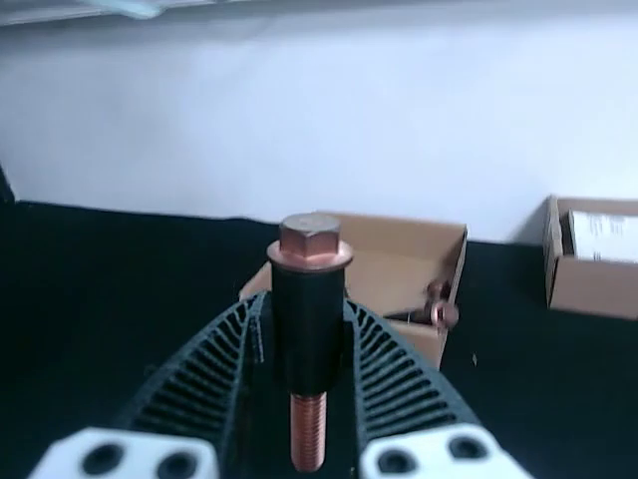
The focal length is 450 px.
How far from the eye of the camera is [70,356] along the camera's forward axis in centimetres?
36.7

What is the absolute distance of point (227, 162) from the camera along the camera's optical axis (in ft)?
1.75

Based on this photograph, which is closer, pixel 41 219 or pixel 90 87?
pixel 90 87

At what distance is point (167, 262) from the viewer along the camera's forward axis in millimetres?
485

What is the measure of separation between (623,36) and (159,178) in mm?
513

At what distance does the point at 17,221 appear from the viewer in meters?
0.63

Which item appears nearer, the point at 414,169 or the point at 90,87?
the point at 414,169

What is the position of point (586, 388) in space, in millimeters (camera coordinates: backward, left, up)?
(-295, -167, -97)

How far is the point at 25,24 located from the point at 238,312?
2.014 ft

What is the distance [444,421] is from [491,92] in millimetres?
375

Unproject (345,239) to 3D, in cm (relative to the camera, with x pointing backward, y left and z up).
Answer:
(-46.4, -1.5, 0.1)

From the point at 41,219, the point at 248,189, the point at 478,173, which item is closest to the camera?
the point at 478,173

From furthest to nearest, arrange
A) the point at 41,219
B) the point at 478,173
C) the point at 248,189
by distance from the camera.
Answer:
the point at 41,219 → the point at 248,189 → the point at 478,173

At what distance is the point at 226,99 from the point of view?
1.619ft

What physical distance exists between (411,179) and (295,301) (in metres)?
0.37

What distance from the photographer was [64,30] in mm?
526

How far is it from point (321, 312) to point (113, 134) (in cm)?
56.0

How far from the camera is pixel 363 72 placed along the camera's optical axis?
1.406ft

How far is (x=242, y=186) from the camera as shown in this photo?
1.779 feet

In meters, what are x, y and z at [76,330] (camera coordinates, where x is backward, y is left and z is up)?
(-0.396, 0.224, -0.080)

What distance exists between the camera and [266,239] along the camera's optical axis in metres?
0.51

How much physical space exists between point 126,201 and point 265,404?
0.43 m
